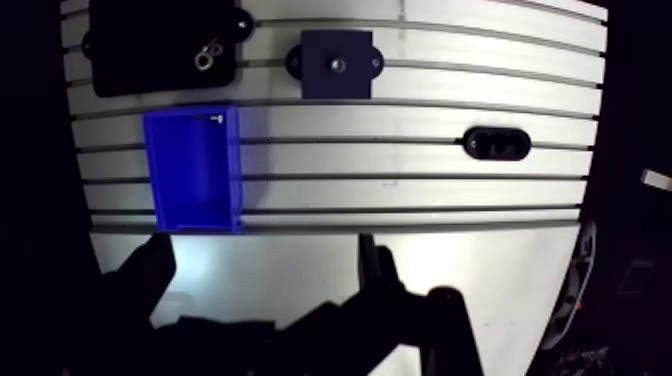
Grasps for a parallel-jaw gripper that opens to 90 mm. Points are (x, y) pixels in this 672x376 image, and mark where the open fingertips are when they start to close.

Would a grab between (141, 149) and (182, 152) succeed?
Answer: Yes

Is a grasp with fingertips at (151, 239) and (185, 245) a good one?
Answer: No

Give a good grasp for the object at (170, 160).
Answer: [[222, 166], [246, 167]]

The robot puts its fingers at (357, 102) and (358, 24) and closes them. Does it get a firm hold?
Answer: Yes

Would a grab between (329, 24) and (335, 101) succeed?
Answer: Yes

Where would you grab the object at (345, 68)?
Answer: [[295, 63], [376, 63]]

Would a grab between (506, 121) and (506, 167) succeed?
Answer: Yes

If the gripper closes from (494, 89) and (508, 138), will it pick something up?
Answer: No

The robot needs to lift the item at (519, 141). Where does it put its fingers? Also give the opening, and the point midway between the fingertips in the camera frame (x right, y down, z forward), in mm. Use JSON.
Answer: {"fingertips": [[496, 165], [501, 124]], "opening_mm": 60, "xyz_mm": [229, -73, 487]}

